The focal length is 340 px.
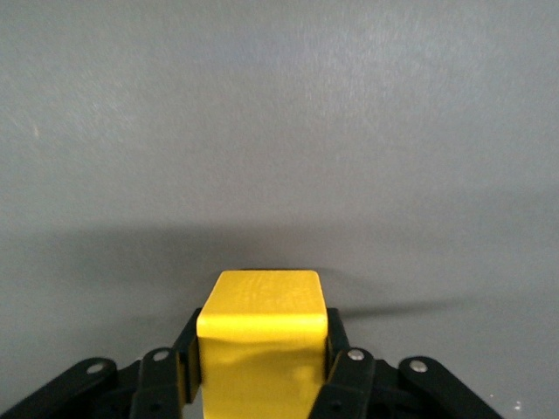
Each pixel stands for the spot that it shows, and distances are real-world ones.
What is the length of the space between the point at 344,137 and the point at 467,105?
0.066 meters

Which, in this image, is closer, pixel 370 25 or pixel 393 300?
pixel 370 25

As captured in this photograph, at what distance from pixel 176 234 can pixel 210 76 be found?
83 mm

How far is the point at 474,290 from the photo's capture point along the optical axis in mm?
188

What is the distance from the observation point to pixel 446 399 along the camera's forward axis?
0.091m

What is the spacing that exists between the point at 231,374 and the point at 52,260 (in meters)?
0.122

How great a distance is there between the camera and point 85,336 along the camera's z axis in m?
0.187

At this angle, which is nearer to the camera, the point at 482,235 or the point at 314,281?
the point at 314,281

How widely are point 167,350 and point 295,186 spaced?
9.8 cm

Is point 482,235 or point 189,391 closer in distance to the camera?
point 189,391

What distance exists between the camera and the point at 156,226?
0.179 metres

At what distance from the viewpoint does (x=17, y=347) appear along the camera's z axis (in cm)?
18.7

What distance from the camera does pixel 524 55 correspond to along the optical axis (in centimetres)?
17.0

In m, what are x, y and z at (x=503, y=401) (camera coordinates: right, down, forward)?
(0.131, 0.113, 0.198)

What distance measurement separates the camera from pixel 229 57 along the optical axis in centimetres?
16.7

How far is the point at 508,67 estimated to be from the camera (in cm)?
17.1

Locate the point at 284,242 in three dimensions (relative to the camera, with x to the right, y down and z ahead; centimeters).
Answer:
(0.1, 1.7, 18.1)

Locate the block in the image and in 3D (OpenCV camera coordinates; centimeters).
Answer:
(260, 336), at (-0.8, 4.6, 12.5)
